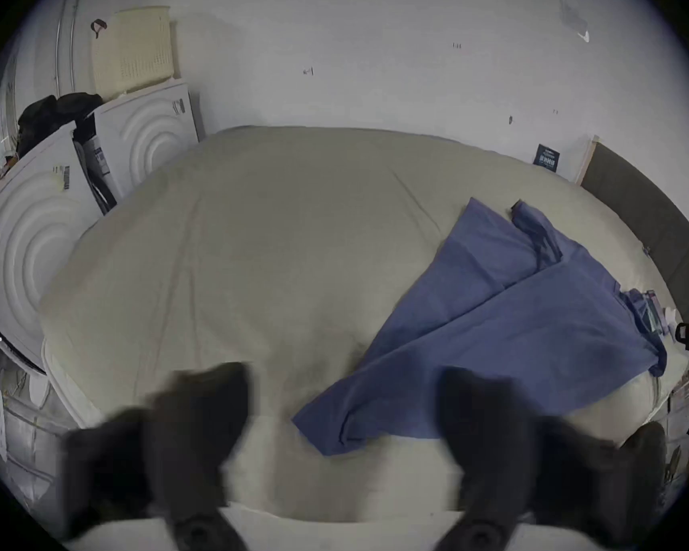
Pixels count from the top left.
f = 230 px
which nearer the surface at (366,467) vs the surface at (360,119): surface at (366,467)
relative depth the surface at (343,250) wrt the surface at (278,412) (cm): 13
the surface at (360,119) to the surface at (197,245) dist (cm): 93
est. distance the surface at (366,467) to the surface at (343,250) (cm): 25
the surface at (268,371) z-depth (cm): 20
